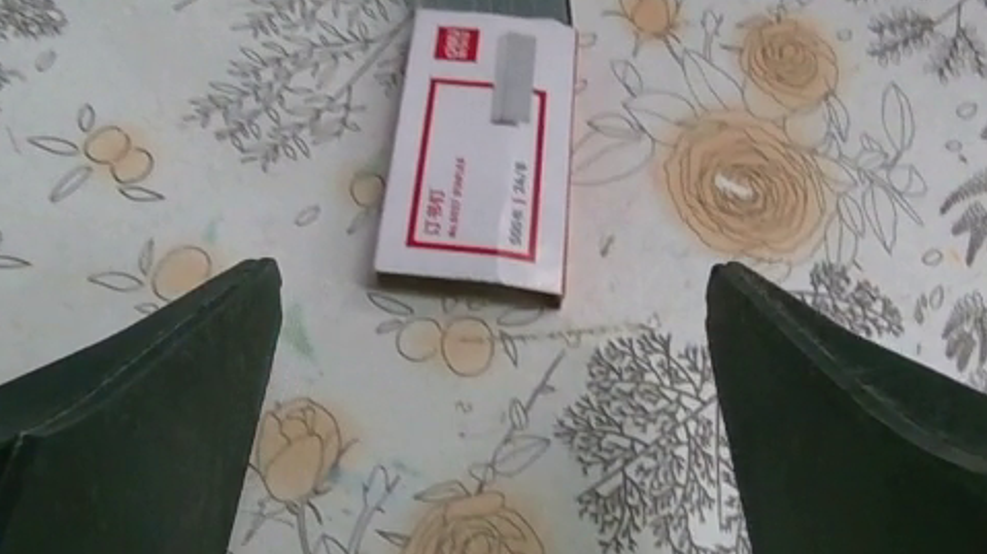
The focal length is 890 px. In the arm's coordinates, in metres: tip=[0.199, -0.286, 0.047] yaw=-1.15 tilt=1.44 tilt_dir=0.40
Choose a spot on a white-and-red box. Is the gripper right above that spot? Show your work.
White-and-red box: at (470, 229)
Where the gripper would land: (475, 359)
Error right in the picture ≈ -0.003 m
Error up in the picture ≈ 0.023 m
Picture right, in the arm's axes = (cos(yaw), sin(yaw)) = (cos(-1.15), sin(-1.15)) = (0.408, -0.913)
Picture up, in the arm's axes = (-sin(yaw), cos(yaw)) = (0.913, 0.408)
Move = error right * picture right + error up * picture up = -0.003 * (0.408, -0.913) + 0.023 * (0.913, 0.408) = (0.020, 0.012) m
Goal = tip + move = (0.199, -0.286) + (0.020, 0.012) = (0.219, -0.274) m
Length of the move = sqrt(0.020^2 + 0.012^2) = 0.023 m
Lined up (within 0.02 m)? 0.023 >= 0.02, so no
